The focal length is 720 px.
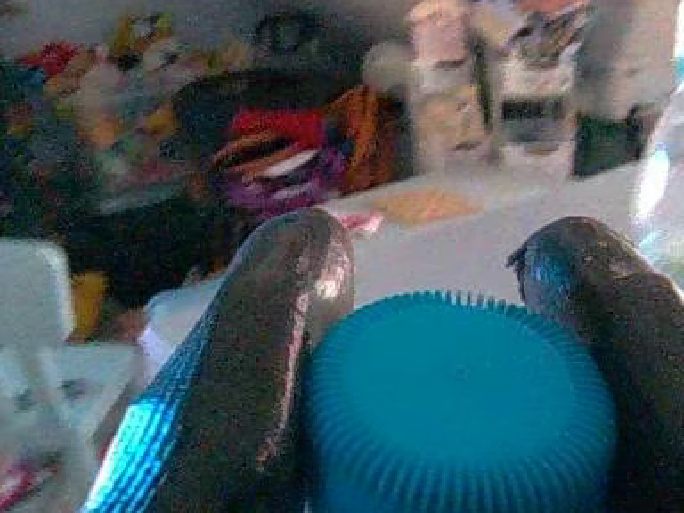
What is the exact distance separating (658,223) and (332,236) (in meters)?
0.365

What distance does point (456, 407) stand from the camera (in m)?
0.066

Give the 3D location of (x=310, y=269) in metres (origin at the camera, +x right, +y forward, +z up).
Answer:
(-0.004, 0.086, -0.001)

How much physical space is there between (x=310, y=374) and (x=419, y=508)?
0.056ft

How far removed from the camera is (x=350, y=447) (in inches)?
2.50

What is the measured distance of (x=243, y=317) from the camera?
0.240ft

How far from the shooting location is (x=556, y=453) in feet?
0.210

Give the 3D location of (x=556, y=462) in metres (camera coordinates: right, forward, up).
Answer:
(0.019, 0.063, -0.018)

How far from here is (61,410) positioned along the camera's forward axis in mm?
1220

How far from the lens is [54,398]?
1198mm

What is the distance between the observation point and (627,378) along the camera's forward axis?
0.069 metres

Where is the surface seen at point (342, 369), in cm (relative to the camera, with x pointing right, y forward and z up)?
(0.0, 7.0, -1.1)

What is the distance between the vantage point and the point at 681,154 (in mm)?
396

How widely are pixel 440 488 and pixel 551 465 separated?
0.40 inches

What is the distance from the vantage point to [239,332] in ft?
0.235
